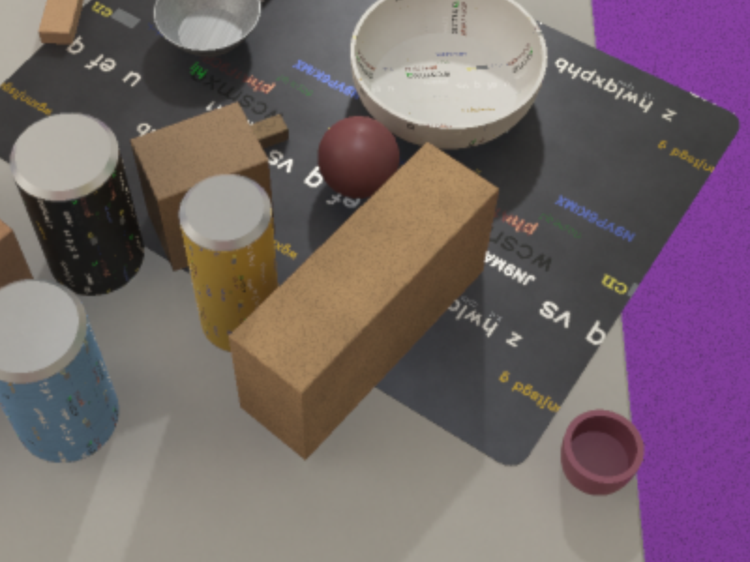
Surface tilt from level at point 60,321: 0°
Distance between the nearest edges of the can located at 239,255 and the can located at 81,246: 5 cm
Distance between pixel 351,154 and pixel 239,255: 16 cm
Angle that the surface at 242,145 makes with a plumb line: 90°
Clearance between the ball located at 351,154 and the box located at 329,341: 3 cm
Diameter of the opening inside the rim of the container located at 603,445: 4 cm
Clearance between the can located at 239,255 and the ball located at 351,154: 8 cm
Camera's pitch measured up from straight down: 31°
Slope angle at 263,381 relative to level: 90°
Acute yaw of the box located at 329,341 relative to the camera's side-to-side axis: 50°
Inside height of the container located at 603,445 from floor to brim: 2 cm
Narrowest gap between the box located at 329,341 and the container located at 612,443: 11 cm
